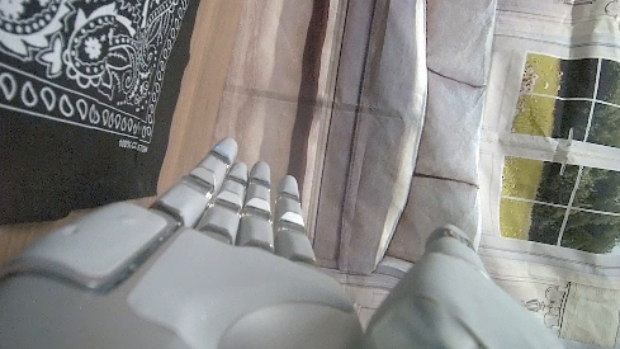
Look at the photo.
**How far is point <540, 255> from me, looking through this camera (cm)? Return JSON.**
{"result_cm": 63.0}

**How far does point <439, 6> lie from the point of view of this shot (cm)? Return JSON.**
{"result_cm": 59.1}

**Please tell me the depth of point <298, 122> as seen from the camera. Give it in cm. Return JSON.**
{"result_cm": 55.0}

